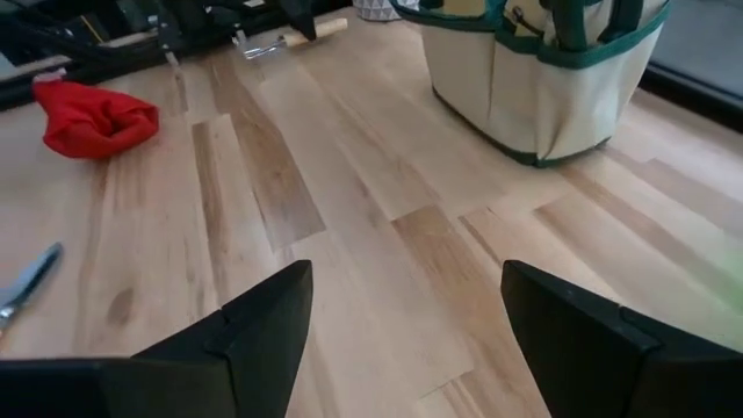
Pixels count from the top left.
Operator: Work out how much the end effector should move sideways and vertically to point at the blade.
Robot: Left: 277 millimetres, then down: 98 millimetres
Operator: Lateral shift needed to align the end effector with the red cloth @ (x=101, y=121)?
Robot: Left: 288 millimetres
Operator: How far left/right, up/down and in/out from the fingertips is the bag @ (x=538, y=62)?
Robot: Right: 88 millimetres, then up: 60 millimetres, then forward: 155 millimetres
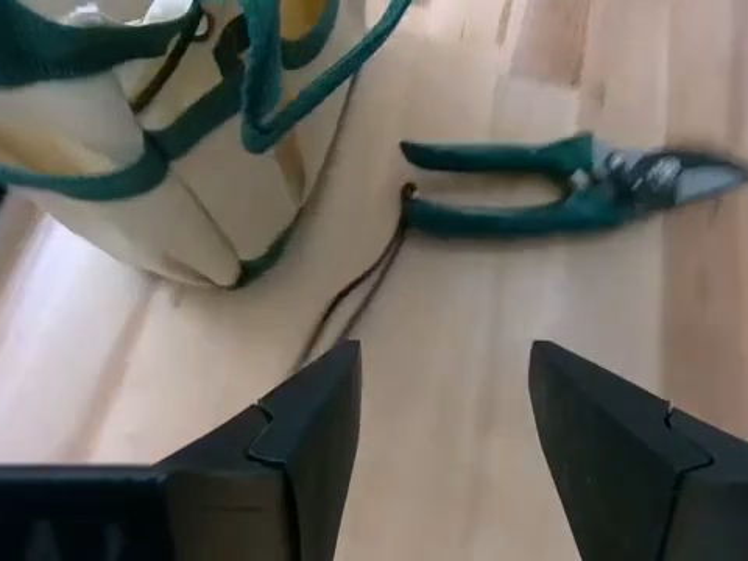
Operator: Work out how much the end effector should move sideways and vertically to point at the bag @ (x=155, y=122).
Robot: Left: 73 millimetres, then up: 51 millimetres
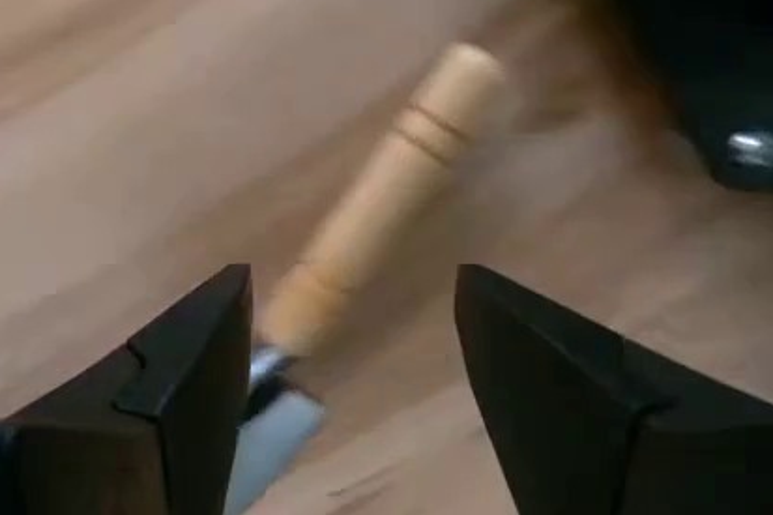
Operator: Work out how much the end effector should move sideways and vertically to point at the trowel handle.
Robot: Right: 14 millimetres, then up: 2 millimetres
